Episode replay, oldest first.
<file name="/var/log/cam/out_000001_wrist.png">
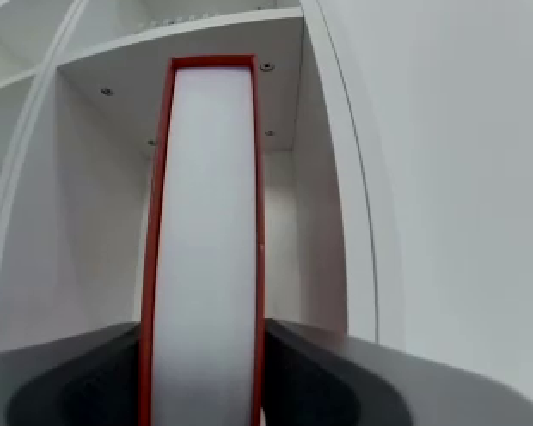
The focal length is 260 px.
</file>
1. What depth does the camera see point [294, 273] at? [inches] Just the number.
14
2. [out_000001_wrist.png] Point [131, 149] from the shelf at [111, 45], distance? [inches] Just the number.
7
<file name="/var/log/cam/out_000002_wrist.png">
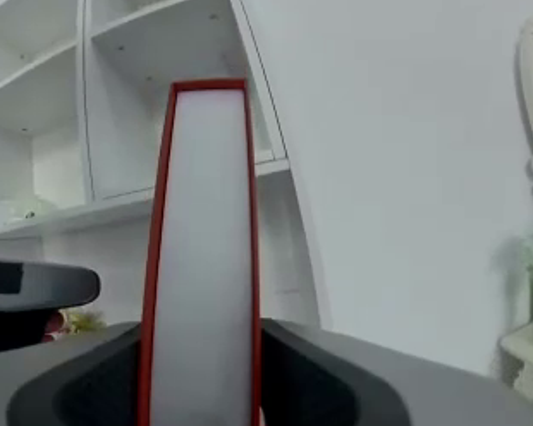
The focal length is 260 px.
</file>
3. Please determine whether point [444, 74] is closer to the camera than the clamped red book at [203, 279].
no
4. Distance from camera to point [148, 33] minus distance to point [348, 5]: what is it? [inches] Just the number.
-6
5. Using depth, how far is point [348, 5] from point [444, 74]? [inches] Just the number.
11
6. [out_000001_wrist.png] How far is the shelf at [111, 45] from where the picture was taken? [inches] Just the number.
8
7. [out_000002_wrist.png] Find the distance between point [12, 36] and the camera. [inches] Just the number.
18
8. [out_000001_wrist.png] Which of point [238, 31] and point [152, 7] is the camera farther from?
point [152, 7]
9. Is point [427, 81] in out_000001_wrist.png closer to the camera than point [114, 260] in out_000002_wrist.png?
yes
